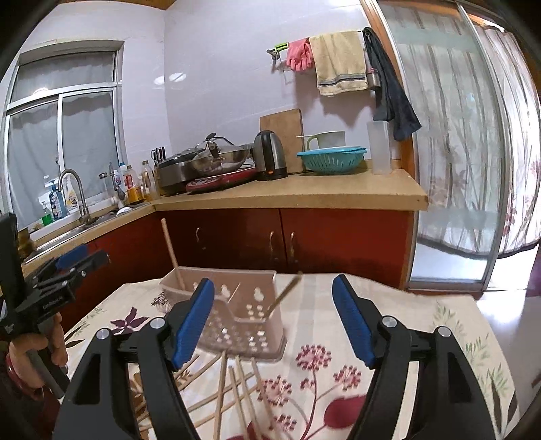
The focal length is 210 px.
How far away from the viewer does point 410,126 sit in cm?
67.7

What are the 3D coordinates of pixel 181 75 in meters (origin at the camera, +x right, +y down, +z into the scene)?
(-0.740, -1.238, 1.224)

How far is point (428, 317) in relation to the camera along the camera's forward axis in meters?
0.278

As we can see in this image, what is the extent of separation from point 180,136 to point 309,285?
154.7 cm

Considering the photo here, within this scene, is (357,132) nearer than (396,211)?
No

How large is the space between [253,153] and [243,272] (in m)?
0.754

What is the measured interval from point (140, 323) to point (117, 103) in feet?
5.607

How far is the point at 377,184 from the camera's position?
526 millimetres

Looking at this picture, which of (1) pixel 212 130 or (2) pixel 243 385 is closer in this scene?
(2) pixel 243 385

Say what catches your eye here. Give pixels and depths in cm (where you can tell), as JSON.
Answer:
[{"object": "blurred chopstick", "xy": [284, 292]}, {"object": "kitchen counter", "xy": [298, 193], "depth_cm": 55.7}, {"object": "pinkish perforated utensil holder", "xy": [233, 314]}, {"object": "wooden chopstick", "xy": [170, 249], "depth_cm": 33.0}, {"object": "table", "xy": [417, 307], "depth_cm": 31.2}]

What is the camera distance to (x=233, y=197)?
0.655 meters

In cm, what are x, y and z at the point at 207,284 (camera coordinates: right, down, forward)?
(-3.8, 3.2, 11.2)

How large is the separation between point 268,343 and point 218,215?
0.543 m

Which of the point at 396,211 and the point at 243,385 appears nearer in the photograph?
the point at 243,385

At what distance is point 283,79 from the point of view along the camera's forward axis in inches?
36.63

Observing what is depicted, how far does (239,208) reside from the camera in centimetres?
67.2

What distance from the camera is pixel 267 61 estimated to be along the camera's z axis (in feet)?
3.006

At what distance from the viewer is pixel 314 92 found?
2.914ft
